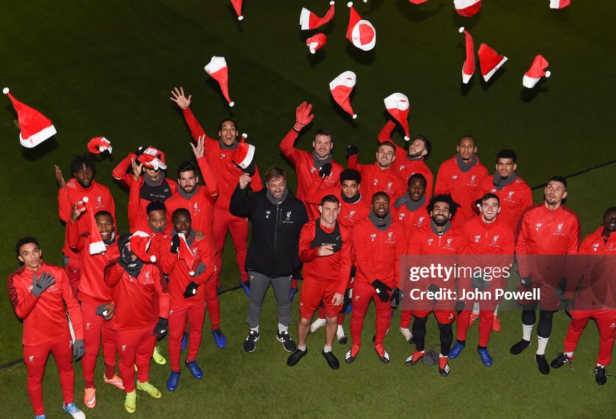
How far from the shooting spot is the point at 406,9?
15.0 meters

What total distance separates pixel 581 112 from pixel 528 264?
225 inches

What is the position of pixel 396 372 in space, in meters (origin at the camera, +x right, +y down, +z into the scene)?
(0.99, 1.83, 8.25)

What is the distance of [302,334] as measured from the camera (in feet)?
27.2

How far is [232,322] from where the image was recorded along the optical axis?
29.4ft

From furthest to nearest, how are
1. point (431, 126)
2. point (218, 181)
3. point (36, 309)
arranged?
point (431, 126), point (218, 181), point (36, 309)

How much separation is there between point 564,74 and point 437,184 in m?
6.11

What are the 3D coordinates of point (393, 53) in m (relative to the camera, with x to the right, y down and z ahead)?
(1.63, -2.96, 13.86)

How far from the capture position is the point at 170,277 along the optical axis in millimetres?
7641

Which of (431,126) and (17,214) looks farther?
(431,126)

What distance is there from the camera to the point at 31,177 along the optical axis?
1087 cm

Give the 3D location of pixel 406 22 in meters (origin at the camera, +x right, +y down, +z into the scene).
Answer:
(1.97, -3.76, 14.68)

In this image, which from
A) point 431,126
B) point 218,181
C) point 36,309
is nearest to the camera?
point 36,309

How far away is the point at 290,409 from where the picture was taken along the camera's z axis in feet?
25.5

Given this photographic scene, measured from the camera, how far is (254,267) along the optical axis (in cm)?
811

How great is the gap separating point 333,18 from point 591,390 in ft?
28.9

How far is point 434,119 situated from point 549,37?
3.94 meters

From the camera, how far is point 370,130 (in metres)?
12.2

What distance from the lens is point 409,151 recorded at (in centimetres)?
884

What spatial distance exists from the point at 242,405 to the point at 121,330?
1508 millimetres

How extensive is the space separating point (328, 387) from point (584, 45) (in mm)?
9828

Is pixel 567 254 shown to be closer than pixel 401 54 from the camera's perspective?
Yes

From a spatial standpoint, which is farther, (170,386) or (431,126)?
(431,126)
